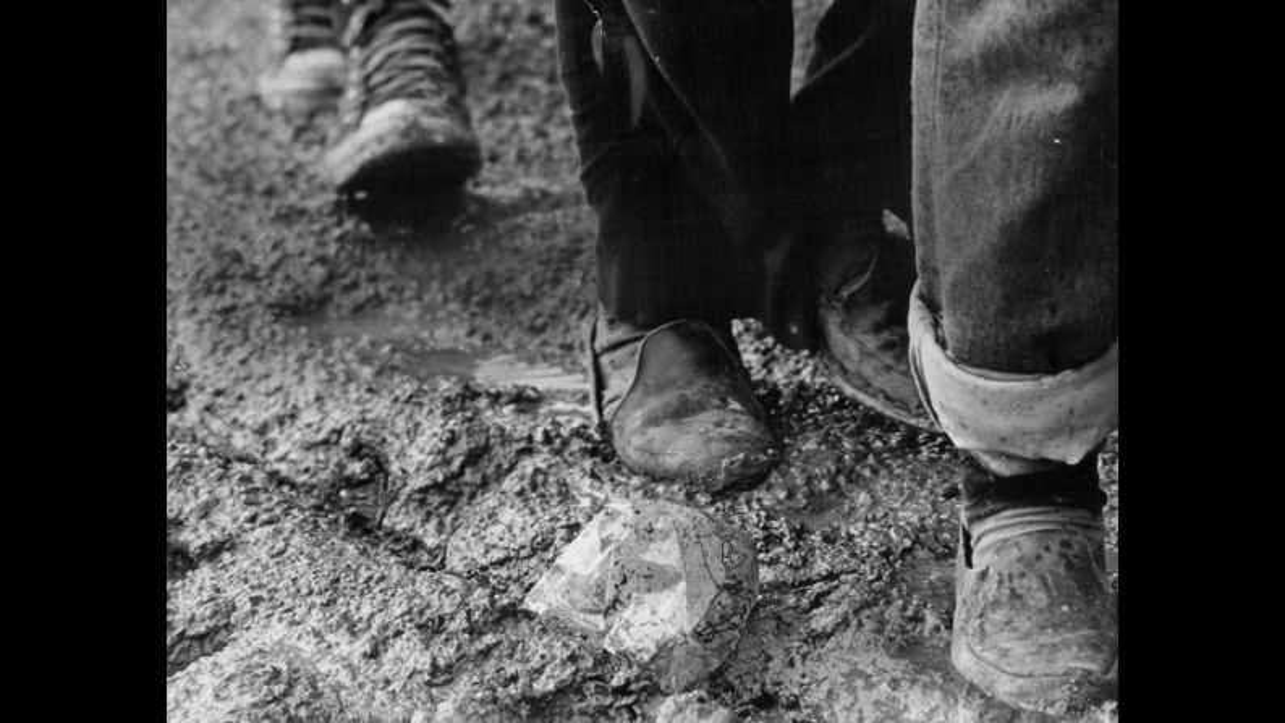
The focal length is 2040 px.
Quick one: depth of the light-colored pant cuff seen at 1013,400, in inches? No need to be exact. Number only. 51
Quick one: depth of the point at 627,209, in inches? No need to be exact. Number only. 68
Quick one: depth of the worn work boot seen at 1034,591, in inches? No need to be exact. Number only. 54
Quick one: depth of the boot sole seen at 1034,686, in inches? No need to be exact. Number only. 53
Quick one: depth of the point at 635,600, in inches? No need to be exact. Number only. 57
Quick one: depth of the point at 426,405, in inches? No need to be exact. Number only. 73
